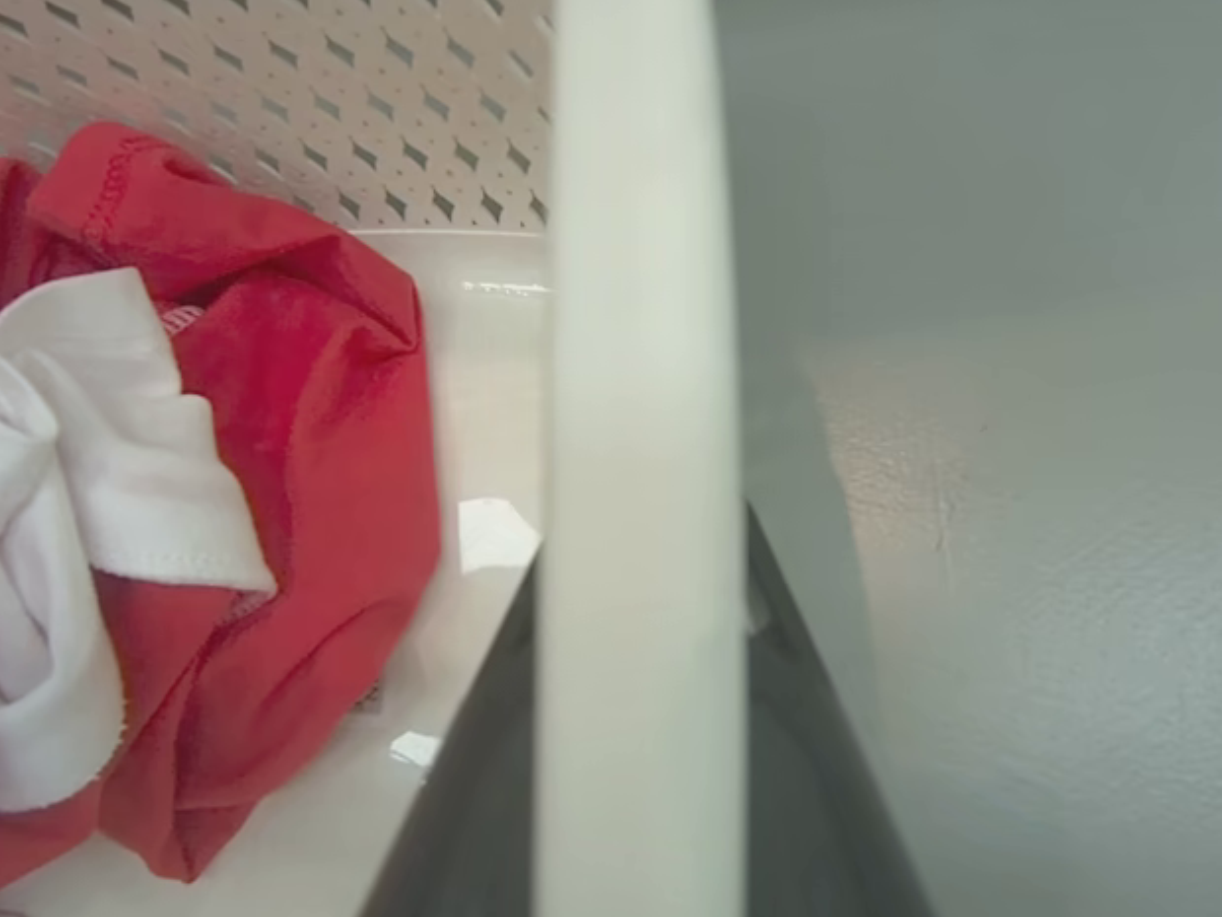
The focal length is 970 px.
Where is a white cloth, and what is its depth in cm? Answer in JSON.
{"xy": [77, 482], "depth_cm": 16.1}
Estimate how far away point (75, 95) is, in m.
0.190
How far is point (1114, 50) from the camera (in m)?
0.206
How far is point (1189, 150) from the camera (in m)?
0.198
